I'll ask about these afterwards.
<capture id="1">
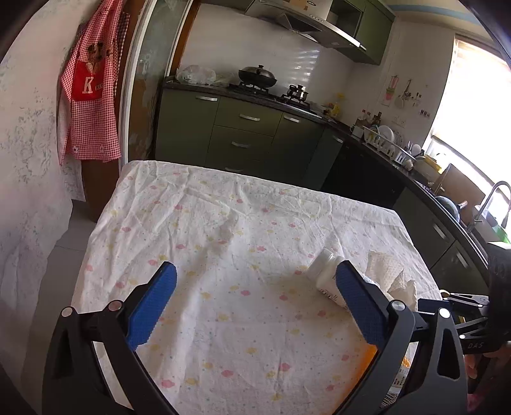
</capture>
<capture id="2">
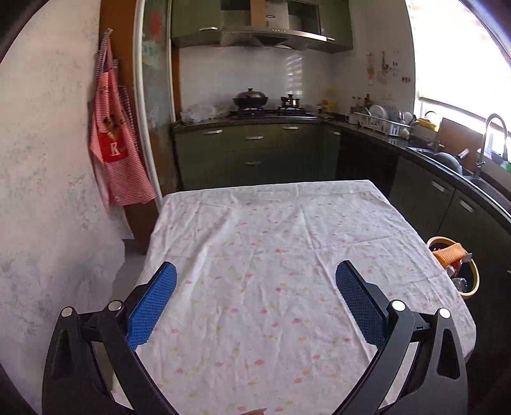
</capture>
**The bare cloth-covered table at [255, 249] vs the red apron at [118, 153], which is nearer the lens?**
The bare cloth-covered table

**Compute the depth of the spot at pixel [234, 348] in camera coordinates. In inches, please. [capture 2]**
8.0 in

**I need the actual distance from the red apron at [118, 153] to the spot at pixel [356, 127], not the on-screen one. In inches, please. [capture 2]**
65.9 in

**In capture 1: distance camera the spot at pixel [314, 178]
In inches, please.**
62.4 in

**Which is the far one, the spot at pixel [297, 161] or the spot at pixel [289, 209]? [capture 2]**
The spot at pixel [297, 161]

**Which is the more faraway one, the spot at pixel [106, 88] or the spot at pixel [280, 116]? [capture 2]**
The spot at pixel [280, 116]

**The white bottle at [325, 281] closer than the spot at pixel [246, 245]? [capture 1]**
Yep

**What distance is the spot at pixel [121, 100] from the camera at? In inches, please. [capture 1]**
21.1 in

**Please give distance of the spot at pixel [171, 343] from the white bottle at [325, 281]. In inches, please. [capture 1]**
6.4 in

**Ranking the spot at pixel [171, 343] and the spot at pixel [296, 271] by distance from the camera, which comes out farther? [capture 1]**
The spot at pixel [296, 271]

